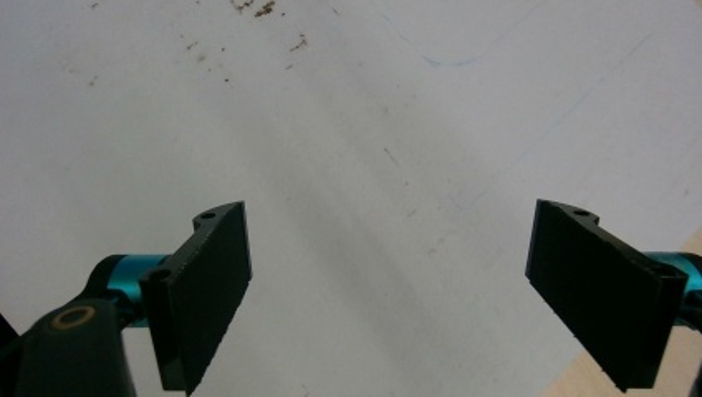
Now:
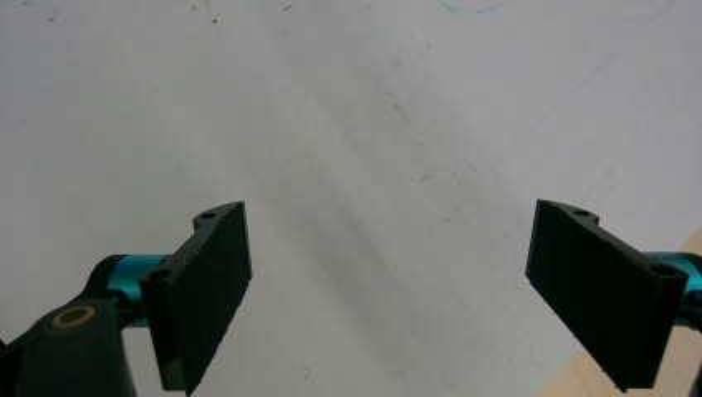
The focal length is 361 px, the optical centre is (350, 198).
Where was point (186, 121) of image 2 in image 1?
[200, 166]
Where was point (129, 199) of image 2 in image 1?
[150, 234]
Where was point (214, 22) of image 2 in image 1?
[226, 81]
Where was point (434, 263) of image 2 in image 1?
[422, 291]
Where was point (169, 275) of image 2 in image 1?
on the gripper
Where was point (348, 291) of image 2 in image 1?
[343, 317]
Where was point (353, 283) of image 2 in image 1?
[347, 309]
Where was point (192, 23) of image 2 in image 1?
[208, 82]
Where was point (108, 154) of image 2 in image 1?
[133, 195]
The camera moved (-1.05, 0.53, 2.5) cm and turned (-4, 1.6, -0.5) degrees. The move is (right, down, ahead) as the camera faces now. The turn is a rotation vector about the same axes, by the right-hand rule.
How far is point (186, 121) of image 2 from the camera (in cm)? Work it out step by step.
Match in image 1: (200, 166)
Lens distortion: small
Corrected for the turn = (200, 166) rotated by (4, -1.6, 0.5) degrees = (187, 138)
Shift in y = 138 - 121 = 17 px
Pixels from centre = 138 - 198 = -60 px
Depth = (focal length * move down - pixels from centre * move ahead) / shift = (361 * 0.53 - (-60) * 2.5) / 17 = (191.33 - (-150)) / 17 = 341.33 / 17 = 20.1 cm
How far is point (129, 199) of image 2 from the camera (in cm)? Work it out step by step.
Match in image 1: (150, 234)
Lens distortion: small
Corrected for the turn = (150, 234) rotated by (4, -1.6, 0.5) degrees = (137, 207)
Shift in x = 137 - 129 = 8 px, too small to triangulate
Estimated depth ≈ 19.4 cm
